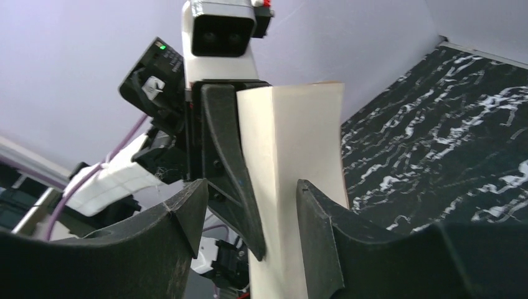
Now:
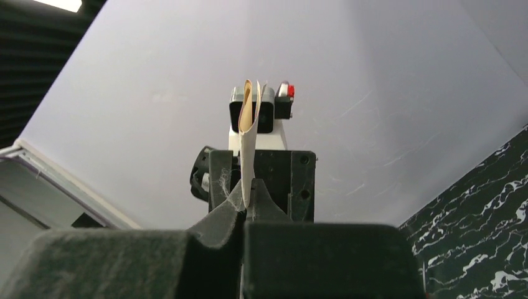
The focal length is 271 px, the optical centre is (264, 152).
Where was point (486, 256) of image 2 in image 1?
[380, 165]
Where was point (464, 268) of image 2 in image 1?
[363, 176]
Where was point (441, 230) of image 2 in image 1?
[348, 147]
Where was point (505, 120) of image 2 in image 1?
[411, 50]
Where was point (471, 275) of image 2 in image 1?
[367, 180]
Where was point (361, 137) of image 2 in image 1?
[287, 57]
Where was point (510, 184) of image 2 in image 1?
[405, 106]
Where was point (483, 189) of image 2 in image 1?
[386, 110]
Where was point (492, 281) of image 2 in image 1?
[380, 184]
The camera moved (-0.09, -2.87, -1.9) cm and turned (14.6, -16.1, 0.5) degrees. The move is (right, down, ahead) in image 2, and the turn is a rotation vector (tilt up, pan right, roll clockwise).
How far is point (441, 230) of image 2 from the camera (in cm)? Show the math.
Same point in image 1: (348, 147)
Lens distortion: small
Without the rotation = (348, 147) rotated by (-14.6, 16.1, -0.5) degrees = (447, 221)
Shift in y = 221 - 230 = -9 px, too small to triangulate
Depth ≈ 62.8 cm
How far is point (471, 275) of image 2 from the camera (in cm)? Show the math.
Same point in image 1: (367, 180)
Lens distortion: small
Without the rotation = (367, 180) rotated by (-14.6, 16.1, -0.5) degrees = (480, 264)
Shift in y = 264 - 275 = -11 px
Pixels from centre = 264 - 152 = 112 px
Depth = (focal length · move down - pixels from centre · move ahead) / shift = (271 · (-2.87) - 112 · (-1.9)) / (-11) = (-777.77 - (-212.8)) / (-11) = -564.97 / (-11) = 51.4 cm
